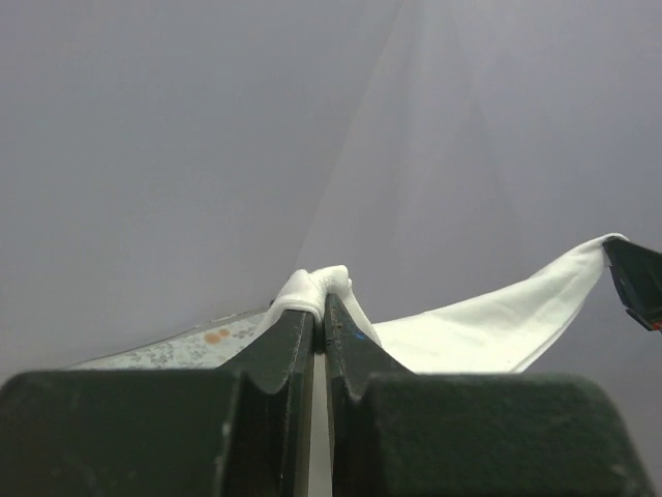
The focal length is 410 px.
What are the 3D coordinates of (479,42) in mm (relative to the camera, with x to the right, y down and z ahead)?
(308, -411, 790)

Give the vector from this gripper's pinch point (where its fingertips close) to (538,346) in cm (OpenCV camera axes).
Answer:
(19.3, 6.6, 20.9)

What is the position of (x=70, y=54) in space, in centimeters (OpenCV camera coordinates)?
(-33.3, -26.1, 52.9)

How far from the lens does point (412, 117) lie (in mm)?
900

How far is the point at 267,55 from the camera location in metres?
0.742

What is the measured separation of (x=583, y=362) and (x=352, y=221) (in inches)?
22.80

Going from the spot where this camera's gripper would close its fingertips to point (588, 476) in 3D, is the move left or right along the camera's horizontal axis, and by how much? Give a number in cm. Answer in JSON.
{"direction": "right", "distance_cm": 2.0}

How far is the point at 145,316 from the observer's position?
88.1cm

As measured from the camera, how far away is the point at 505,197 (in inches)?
31.32

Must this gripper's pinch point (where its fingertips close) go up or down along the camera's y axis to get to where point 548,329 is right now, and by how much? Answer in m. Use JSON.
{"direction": "down", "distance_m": 0.054}

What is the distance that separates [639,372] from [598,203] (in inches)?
11.34

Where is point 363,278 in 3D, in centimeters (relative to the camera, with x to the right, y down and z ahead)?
(10.3, 6.6, 103.6)

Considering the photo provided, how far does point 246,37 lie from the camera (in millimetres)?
694

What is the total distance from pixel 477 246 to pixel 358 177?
13.32 inches

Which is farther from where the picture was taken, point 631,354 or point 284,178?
point 284,178

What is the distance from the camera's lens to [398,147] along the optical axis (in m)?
0.933

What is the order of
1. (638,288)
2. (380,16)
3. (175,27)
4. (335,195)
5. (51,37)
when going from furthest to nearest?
(335,195), (380,16), (175,27), (51,37), (638,288)

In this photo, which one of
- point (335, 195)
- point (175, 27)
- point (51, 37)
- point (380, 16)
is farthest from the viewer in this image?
point (335, 195)

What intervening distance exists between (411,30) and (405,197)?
0.361 m

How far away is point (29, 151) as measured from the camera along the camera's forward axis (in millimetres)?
556

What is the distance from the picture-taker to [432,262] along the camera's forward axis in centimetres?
91.1

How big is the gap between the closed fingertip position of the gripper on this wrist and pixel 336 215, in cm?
92.8

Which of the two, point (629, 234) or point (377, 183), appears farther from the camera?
point (377, 183)

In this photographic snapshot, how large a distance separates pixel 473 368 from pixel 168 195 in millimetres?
625

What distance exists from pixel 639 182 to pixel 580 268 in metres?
0.398

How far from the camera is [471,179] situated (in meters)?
0.834

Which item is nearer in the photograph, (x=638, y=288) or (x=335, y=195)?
(x=638, y=288)
